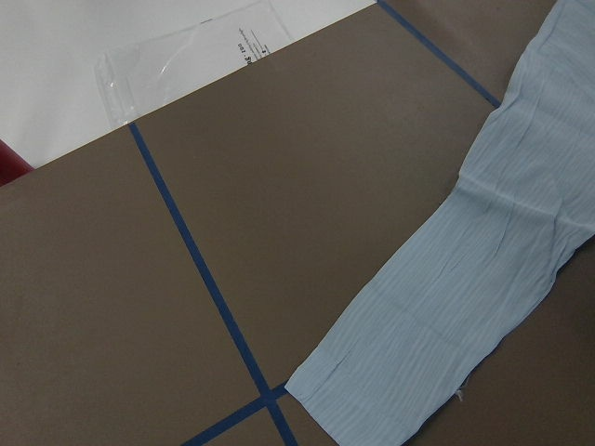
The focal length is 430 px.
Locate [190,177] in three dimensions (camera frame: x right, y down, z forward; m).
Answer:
(-0.132, -0.059, 0.529)

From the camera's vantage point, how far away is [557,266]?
429 millimetres

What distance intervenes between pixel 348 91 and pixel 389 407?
0.380m

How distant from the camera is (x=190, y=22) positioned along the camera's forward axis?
32.12 inches

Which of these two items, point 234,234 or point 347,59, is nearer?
point 234,234

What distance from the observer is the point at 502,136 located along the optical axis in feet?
1.648

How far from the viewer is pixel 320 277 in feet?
1.482

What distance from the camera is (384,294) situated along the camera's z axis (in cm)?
43.5

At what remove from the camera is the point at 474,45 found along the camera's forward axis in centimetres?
57.3

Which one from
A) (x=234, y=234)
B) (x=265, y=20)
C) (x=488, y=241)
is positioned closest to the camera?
(x=488, y=241)

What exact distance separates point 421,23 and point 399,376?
1.557 feet

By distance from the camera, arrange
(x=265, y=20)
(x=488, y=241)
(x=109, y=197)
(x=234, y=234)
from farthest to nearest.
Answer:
1. (x=265, y=20)
2. (x=109, y=197)
3. (x=234, y=234)
4. (x=488, y=241)

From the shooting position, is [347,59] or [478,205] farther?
[347,59]

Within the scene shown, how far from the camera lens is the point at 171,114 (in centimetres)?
57.9

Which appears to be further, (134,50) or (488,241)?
(134,50)

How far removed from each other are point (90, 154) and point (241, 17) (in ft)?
1.370

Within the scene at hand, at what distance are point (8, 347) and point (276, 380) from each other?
289mm

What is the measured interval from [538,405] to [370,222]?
0.229 m

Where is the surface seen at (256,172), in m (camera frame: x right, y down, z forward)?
(-0.050, -0.064, 0.521)

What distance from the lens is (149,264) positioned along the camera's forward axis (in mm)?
481

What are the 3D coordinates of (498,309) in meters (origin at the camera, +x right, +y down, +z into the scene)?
(0.193, 0.081, 0.416)

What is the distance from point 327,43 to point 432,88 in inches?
6.46

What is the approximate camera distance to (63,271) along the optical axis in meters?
0.488
